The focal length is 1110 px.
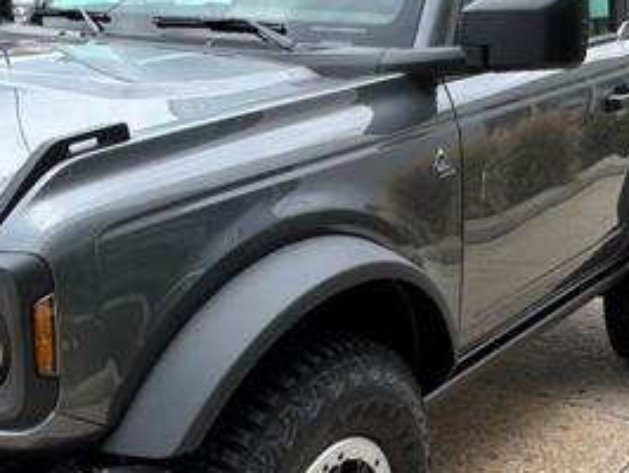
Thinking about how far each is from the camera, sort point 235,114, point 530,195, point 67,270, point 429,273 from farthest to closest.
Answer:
point 530,195, point 429,273, point 235,114, point 67,270

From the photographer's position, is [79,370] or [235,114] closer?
[79,370]

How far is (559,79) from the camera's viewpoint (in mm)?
3291

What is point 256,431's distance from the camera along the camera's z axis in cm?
212

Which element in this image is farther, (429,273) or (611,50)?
(611,50)

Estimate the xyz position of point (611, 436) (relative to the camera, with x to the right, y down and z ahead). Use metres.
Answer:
(1.04, 0.70, 3.97)

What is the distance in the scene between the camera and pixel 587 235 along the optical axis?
361cm

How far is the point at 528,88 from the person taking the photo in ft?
10.2

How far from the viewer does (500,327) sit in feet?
10.7

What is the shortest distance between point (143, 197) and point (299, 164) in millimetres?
445

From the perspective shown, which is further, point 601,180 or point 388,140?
point 601,180

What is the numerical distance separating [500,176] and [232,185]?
1.07 metres

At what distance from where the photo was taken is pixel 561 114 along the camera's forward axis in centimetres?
329

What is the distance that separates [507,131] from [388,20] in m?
0.45

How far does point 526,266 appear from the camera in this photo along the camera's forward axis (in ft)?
10.6

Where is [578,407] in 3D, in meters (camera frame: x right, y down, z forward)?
(0.98, 0.64, 4.22)

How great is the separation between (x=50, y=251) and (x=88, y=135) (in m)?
0.26

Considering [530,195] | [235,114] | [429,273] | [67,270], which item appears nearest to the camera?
[67,270]

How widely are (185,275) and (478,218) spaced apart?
44.0 inches

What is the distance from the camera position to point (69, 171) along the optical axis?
190cm

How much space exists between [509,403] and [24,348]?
9.17ft

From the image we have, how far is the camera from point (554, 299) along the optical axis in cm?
360

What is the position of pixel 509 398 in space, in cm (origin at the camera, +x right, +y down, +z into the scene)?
(74, 62, 430)
